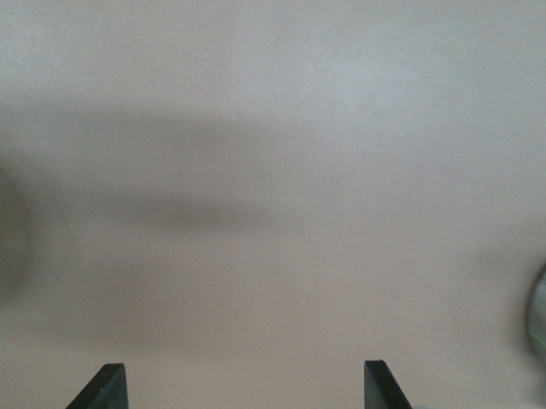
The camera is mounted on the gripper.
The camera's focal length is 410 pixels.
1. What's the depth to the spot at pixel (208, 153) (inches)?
Around 18.5 in.
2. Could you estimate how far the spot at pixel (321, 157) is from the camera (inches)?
I'd say 18.4 in.
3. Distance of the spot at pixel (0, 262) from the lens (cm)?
Approximately 50.6 cm.
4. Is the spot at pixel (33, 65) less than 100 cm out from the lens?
yes
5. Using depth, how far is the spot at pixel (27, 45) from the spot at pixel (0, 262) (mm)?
The distance is about 267 mm.
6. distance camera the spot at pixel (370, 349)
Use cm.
About 52.8 cm.
